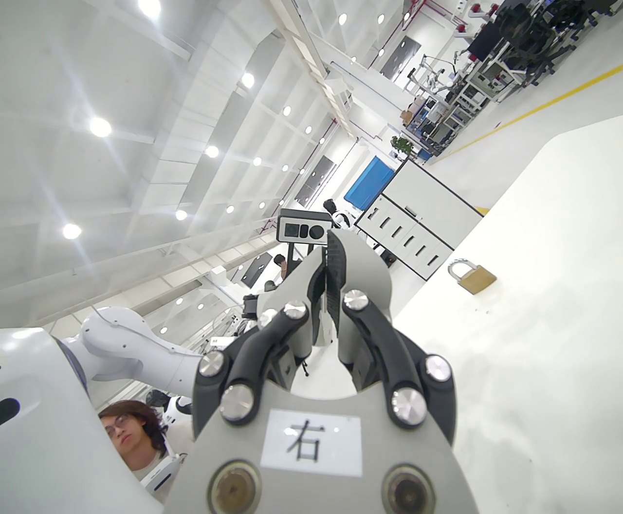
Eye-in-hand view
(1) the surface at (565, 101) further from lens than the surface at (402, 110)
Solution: no
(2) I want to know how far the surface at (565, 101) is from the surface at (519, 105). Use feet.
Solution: The distance is about 4.5 feet.
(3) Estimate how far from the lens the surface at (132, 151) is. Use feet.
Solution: About 9.8 feet.
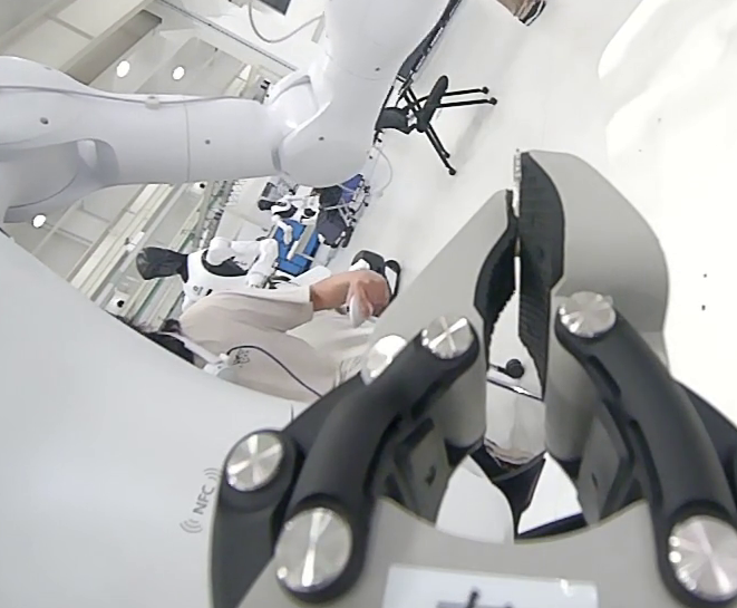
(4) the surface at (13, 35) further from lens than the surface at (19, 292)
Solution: yes
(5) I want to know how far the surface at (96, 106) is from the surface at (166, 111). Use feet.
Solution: The distance is about 0.2 feet.
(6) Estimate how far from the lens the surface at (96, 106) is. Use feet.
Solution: About 1.6 feet.
